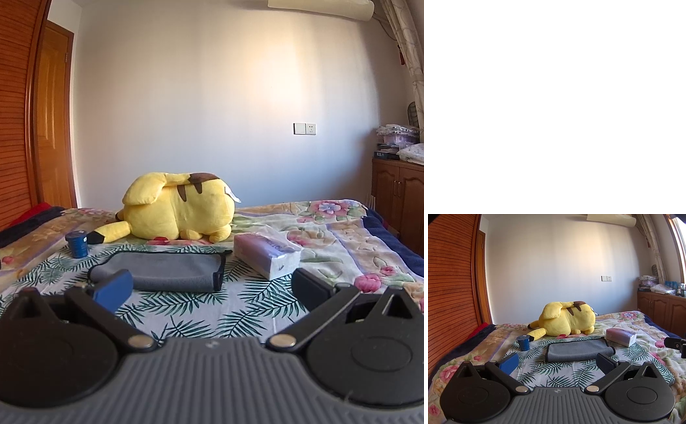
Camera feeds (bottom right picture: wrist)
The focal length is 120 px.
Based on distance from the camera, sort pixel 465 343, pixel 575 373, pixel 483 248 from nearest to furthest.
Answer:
pixel 575 373
pixel 465 343
pixel 483 248

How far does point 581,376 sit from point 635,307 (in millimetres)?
1922

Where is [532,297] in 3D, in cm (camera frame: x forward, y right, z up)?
(175.6, -39.7, 42.5)

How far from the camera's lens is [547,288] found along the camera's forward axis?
5.623 ft

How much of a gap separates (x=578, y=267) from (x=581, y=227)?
73.5cm

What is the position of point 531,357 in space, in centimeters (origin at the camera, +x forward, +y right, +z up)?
(52.1, -12.3, -14.1)

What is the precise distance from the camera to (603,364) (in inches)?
4.63

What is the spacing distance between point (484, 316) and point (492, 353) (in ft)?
4.425

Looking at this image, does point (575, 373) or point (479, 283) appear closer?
point (575, 373)

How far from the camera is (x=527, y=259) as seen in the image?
1.576 metres

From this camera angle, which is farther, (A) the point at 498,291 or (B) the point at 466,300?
(A) the point at 498,291

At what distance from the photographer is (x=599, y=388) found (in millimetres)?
60

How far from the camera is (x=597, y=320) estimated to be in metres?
1.019

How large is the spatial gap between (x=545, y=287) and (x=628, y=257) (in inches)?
59.05

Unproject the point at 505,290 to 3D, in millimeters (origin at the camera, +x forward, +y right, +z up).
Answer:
(1714, -832, 559)

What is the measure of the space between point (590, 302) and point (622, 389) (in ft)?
5.946

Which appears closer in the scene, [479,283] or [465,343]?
[465,343]

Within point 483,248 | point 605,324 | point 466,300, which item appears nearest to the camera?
point 466,300

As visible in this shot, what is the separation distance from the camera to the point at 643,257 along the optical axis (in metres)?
1.467

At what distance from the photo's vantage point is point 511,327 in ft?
3.192

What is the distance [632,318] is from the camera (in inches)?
37.22

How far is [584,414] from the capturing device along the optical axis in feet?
0.137

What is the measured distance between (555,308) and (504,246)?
163.1 cm
